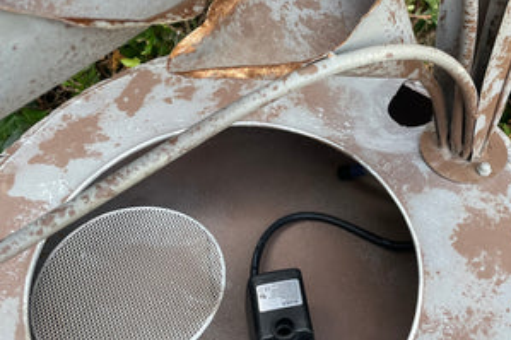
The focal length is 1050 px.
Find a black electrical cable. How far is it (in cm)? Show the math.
Location: (323, 221)
Edges: (260, 236), (411, 240)
Size in the image = sqrt((411 - 260)^2 + (240 - 236)^2) = 151 px
Real size: about 8.6 cm
Distance from the camera = focal length * real size / size in the image = 1050 * 8.6 / 151 = 59.8 cm
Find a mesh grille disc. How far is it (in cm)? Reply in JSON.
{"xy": [127, 293], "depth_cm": 51.6}
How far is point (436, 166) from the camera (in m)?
0.539
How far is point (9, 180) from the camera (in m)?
0.520
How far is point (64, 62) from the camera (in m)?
0.396
